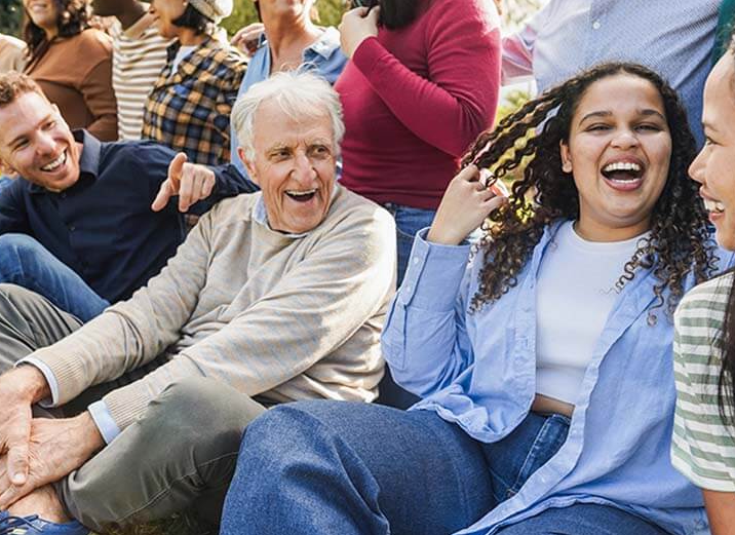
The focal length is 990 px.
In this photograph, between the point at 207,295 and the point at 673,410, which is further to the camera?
the point at 207,295

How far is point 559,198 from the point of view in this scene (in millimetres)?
2579

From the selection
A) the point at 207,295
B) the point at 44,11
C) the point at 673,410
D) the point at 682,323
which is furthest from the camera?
the point at 44,11

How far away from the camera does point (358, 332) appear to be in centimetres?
286

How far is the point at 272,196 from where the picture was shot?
9.69 feet

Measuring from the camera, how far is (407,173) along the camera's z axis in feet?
10.7

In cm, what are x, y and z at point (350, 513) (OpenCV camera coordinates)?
(-3, 51, 207)

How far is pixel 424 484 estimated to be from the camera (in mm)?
2242

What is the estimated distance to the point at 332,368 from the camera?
281 cm

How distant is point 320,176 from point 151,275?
993 mm

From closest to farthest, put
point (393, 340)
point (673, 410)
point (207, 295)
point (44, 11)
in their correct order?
point (673, 410) < point (393, 340) < point (207, 295) < point (44, 11)

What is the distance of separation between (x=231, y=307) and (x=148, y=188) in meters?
0.85

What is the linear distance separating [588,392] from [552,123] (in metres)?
0.79

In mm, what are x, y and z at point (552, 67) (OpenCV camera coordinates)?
(587, -634, 3091)

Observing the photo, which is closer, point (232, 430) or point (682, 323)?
point (682, 323)

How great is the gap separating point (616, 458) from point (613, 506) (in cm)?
10

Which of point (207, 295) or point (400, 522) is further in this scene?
point (207, 295)

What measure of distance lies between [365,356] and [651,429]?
95 centimetres

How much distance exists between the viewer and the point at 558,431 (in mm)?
2258

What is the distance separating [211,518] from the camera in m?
2.71

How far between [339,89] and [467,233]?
1.11 m

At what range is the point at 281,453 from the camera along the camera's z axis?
6.77 ft

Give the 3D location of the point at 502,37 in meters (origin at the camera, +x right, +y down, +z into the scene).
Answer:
(0.46, -0.78, 3.33)
